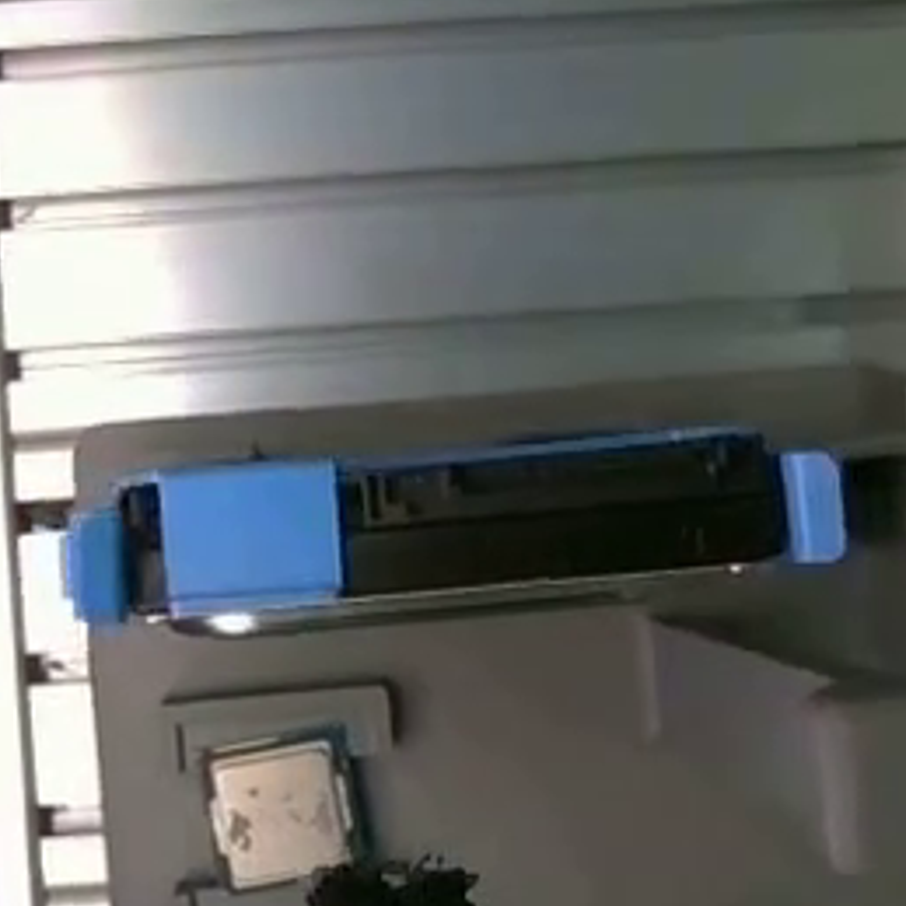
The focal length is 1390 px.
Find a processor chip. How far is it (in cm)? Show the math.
Position in the image: (278, 792)
Edges: (211, 824), (352, 800)
Apparent size = √((352 − 211)² + (824 − 800)²) = 143 px
Real size ≈ 3.5 cm
Distance = focal length × real size ÷ apparent size = 1390 × 3.5 ÷ 143 = 34.0 cm
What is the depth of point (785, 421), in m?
0.361
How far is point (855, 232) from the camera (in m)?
0.367
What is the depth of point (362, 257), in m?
0.365
